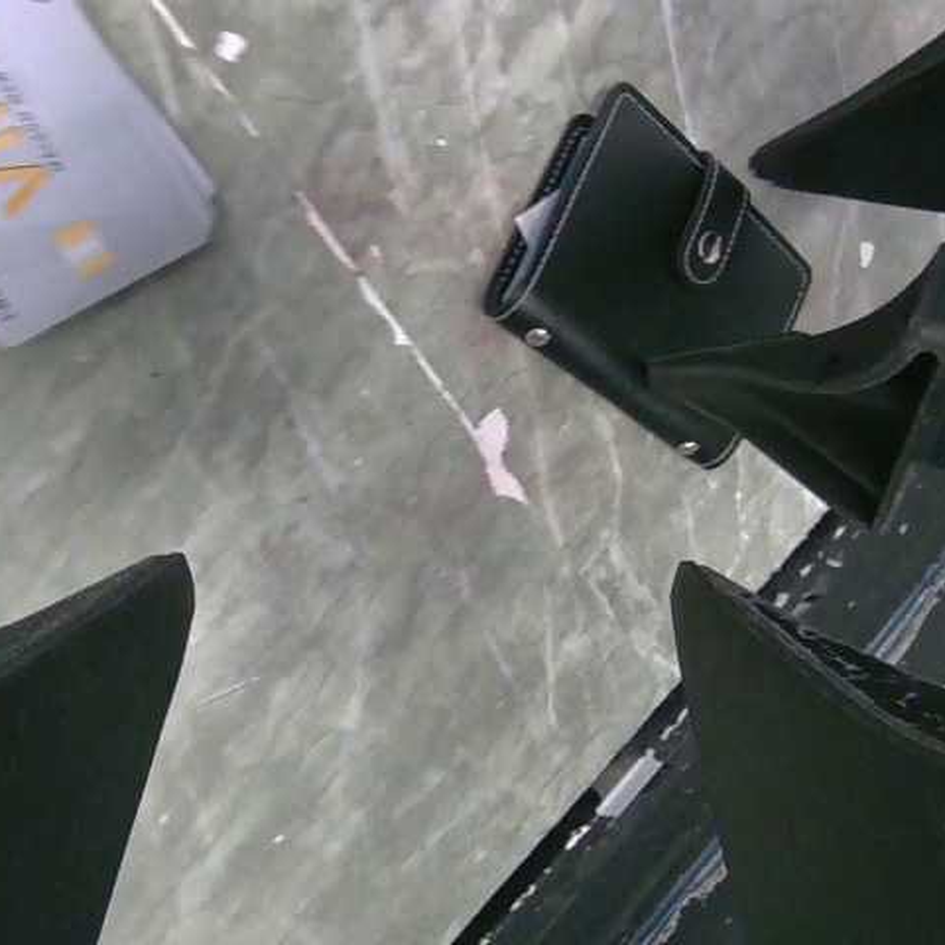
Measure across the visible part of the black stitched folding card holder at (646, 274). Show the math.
True size ≈ 8.0 cm
Opposite edges: (583, 381), (730, 174)
Size in pixels = √((730 - 583)² + (381 - 174)²) = 254 px
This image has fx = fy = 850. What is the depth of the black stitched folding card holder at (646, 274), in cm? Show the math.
Distance from the camera = focal length · true size / size in pixels = 850 · 8.0 / 254 = 26.8 cm
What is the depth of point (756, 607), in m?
0.117
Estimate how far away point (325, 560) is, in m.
0.244
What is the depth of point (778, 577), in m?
0.337
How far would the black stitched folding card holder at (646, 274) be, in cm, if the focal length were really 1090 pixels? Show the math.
Distance from the camera = focal length · true size / size in pixels = 1090 · 8.0 / 254 = 34.3 cm
